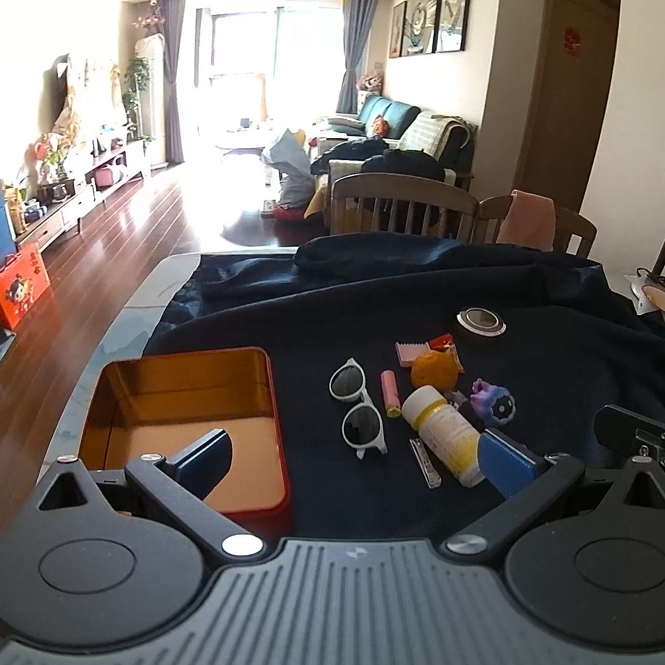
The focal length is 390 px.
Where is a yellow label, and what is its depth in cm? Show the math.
Position in the image: (444, 435)
Edges: (433, 451), (466, 420)
Apparent span = sqrt((466 - 433)^2 + (451 - 420)^2) = 45 px
Real span ≈ 4.3 cm
Depth = focal length * real span / apparent span = 390 * 4.3 / 45 = 37.3 cm
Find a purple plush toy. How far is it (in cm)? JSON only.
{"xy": [495, 402], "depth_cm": 37.3}
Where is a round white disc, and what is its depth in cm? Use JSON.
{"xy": [481, 322], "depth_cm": 52.5}
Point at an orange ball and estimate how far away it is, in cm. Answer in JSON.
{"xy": [434, 370], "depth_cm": 40.6}
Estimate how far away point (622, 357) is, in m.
0.494
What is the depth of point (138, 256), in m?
2.229
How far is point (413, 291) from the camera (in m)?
0.532
